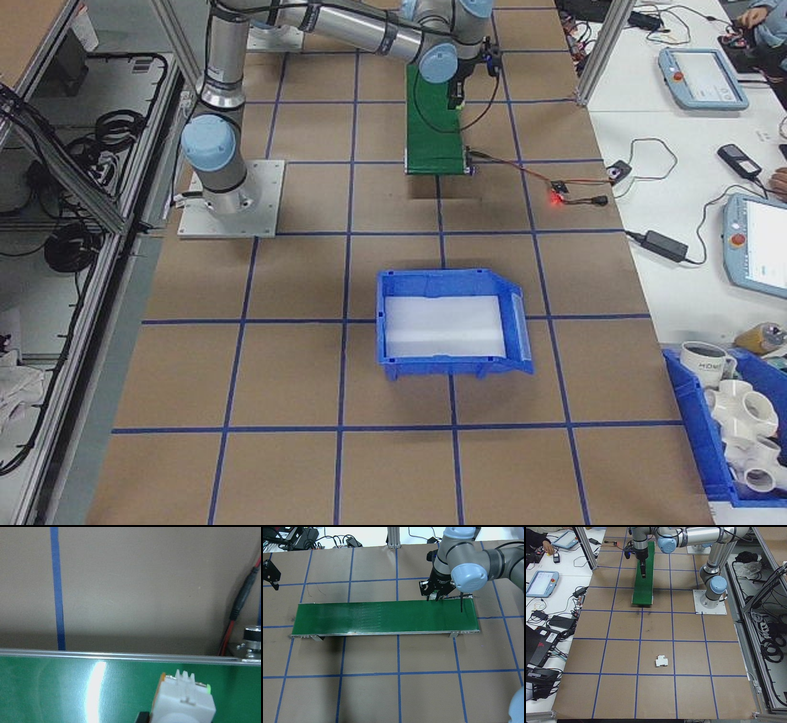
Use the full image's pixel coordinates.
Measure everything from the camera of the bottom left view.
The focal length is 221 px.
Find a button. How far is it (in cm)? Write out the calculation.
Location: (184, 710)
Opposite edges: (150, 711), (212, 720)
Span in pixels = √((212 - 150)² + (720 - 711)²) = 63 px
Real span ≈ 3.7 cm
Distance = focal length · real span / span in pixels = 221 · 3.7 / 63 = 13.0 cm
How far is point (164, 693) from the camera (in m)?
0.131
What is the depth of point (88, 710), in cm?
22.5
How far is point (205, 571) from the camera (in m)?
0.244
